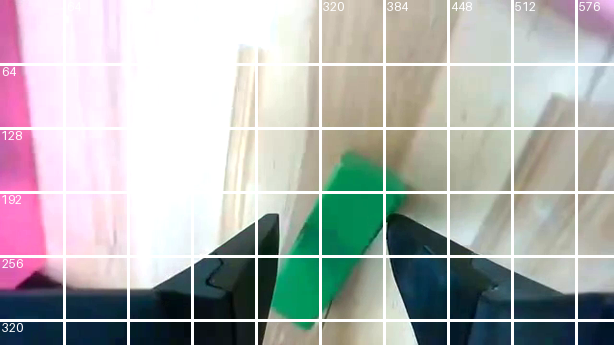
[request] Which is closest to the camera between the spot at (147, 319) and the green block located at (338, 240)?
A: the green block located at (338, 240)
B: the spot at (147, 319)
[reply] B
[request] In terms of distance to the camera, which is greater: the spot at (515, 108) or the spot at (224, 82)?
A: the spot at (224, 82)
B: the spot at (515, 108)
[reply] A
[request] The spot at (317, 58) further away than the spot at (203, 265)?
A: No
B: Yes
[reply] B
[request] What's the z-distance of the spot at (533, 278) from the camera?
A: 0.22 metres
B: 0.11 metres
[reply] B
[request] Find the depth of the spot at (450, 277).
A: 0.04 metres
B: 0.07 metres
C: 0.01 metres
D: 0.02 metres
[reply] B
